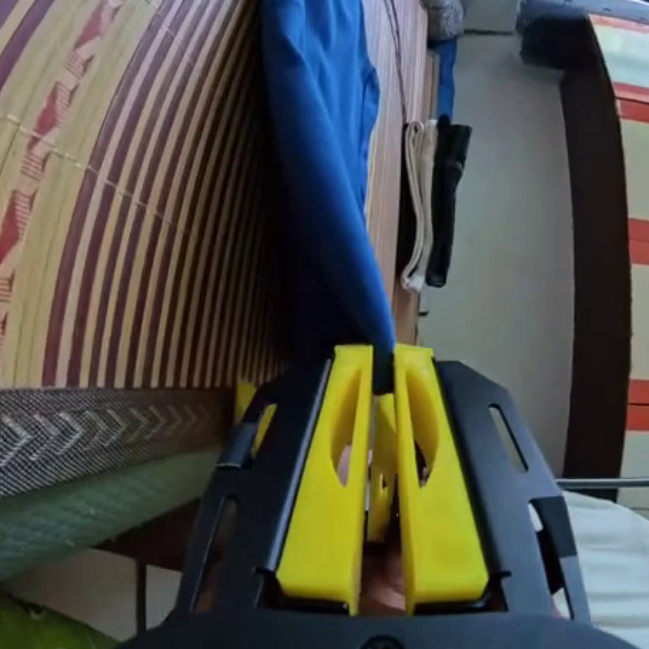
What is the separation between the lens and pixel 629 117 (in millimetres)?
1274

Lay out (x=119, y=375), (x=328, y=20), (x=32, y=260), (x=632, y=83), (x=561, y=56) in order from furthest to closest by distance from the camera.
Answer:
(x=561, y=56)
(x=632, y=83)
(x=328, y=20)
(x=119, y=375)
(x=32, y=260)

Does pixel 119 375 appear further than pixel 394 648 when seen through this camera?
Yes

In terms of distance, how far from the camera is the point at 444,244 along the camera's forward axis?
1.227m

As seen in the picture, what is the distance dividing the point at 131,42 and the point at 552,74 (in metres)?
2.917

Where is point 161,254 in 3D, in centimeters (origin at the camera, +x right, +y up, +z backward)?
(-10.1, 4.4, -23.8)

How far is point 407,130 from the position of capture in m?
1.214

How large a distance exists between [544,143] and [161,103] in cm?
261.1

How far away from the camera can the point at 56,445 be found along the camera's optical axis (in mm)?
168

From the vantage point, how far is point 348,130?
47.9 centimetres

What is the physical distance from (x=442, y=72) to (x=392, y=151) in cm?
155.8

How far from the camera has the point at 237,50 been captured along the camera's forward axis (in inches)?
10.70

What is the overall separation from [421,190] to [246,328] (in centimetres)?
102.3

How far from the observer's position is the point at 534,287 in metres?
2.172

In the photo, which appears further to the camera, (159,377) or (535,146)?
(535,146)

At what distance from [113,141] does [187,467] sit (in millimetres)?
227

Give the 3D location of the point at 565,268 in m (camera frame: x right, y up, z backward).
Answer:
(1.420, 0.353, -2.099)

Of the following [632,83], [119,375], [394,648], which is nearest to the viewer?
[394,648]

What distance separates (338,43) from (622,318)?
1678 millimetres

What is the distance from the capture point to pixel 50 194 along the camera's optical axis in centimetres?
15.1

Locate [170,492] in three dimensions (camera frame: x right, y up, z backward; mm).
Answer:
(-115, -120, -267)

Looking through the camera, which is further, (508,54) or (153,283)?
(508,54)

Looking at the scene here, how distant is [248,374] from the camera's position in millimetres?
372
